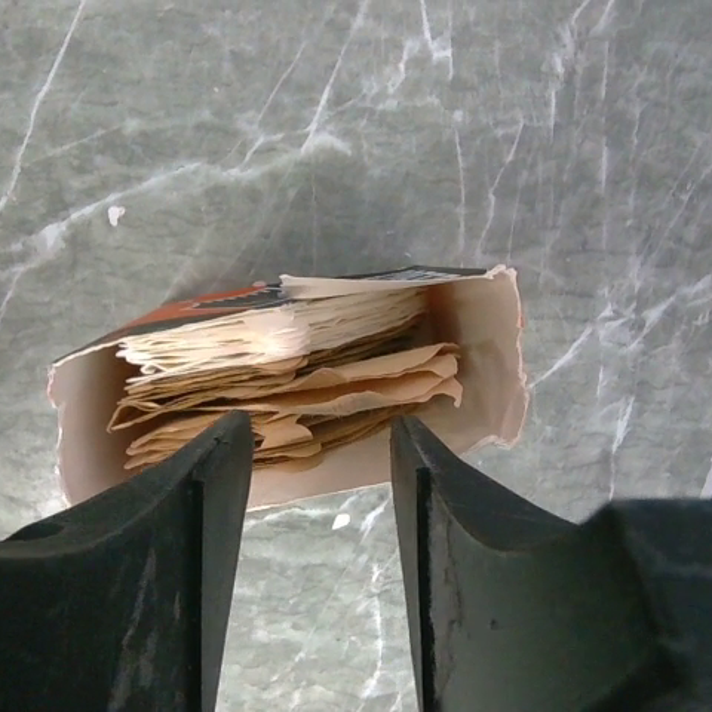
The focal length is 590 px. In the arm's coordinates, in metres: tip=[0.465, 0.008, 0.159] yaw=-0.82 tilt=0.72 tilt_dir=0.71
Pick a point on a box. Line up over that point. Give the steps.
Box: pixel (472, 303)
Spot straight below the gripper: (329, 384)
Error right in the image ≈ 0.046 m
Error up in the image ≈ 0.026 m
Image right, in the arm's axes = (cos(yaw), sin(yaw)) = (cos(-0.82), sin(-0.82)) = (0.682, -0.731)
Image up, in the arm's axes = (-sin(yaw), cos(yaw)) = (0.731, 0.682)
Move = error right × image right + error up × image up = 0.046 × (0.682, -0.731) + 0.026 × (0.731, 0.682) = (0.050, -0.016) m
Goal = tip + move = (0.465, 0.008) + (0.050, -0.016) = (0.515, -0.008) m
Length of the move = √(0.050² + (-0.016)²) = 0.052 m
Lined up to begin with (within 0.02 m)? 0.052 ≥ 0.02, so no
